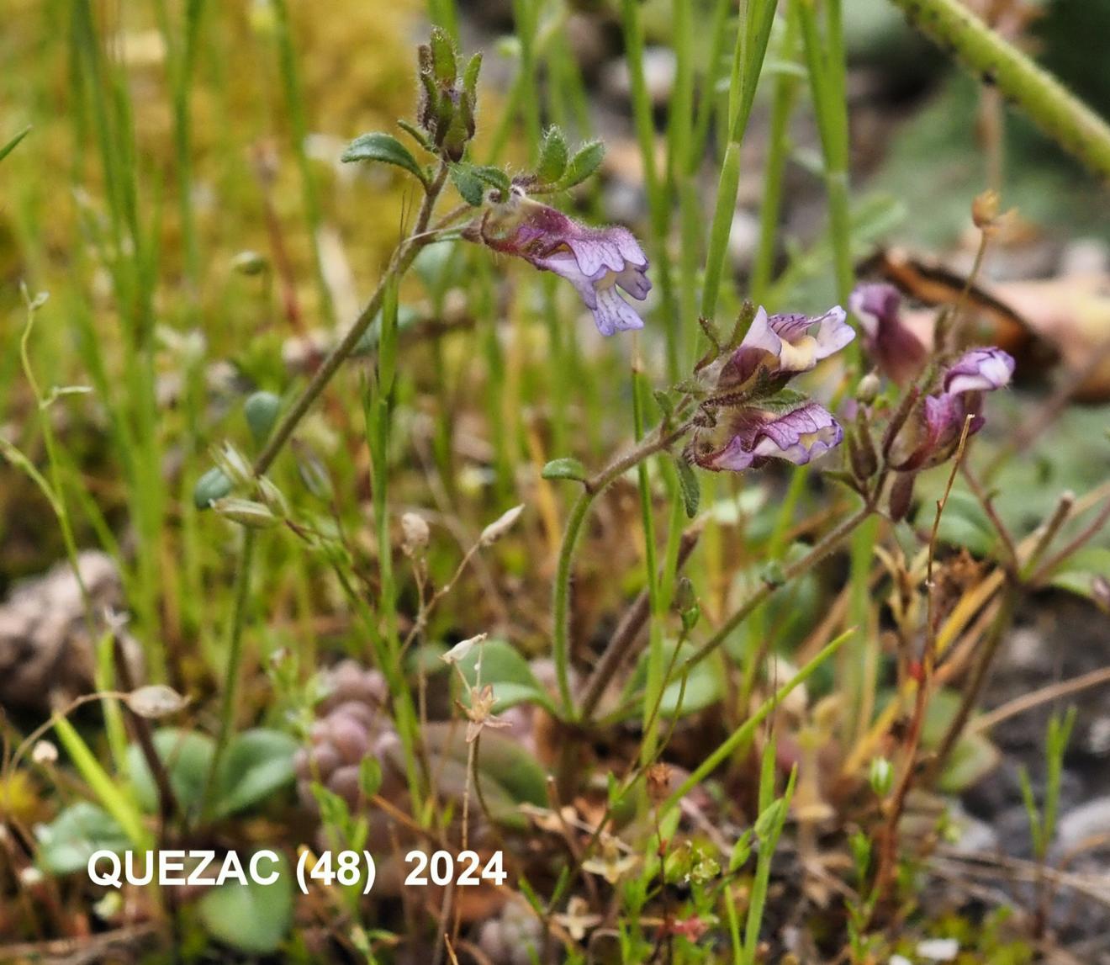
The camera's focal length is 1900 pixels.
From the camera, how far is the green leaf at pixel (503,676)?
1) 14.5 cm
2) 21.3 cm
3) 31.3 cm
4) 45.8 cm
1

To pick up the hairy flower stem at pixel (356,326), how wide is it across?
0.1 cm

